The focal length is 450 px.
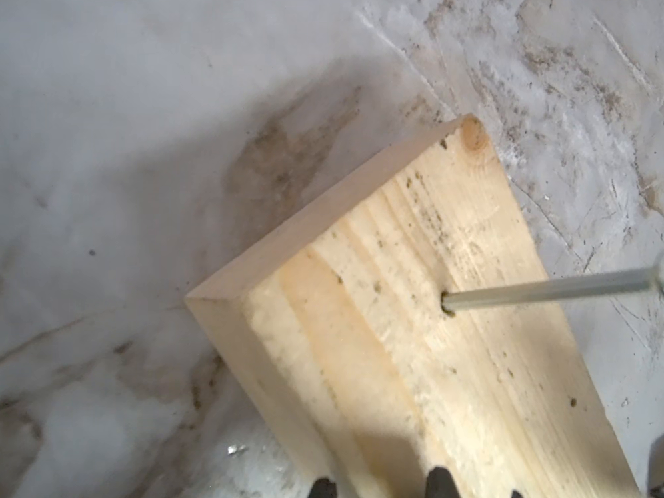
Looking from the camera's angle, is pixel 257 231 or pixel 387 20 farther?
pixel 387 20

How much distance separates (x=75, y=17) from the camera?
0.102m

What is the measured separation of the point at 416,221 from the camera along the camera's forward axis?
0.320ft

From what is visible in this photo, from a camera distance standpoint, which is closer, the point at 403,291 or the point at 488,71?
the point at 403,291

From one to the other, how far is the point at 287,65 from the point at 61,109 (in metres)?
0.057

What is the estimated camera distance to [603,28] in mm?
227

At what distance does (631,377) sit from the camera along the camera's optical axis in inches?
8.58

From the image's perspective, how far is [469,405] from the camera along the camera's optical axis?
0.101 m

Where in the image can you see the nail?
[557,291]

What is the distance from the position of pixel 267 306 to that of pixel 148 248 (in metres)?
0.042

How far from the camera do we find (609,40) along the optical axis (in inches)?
9.08

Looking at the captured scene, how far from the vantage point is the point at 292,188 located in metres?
0.126

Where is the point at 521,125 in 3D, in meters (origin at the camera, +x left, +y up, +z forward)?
(-0.080, 0.049, 0.184)

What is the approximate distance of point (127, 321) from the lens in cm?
10.3

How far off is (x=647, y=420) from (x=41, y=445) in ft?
0.862

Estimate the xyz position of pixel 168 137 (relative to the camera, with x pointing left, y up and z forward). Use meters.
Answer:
(0.038, 0.025, 0.110)

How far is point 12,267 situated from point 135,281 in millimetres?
22
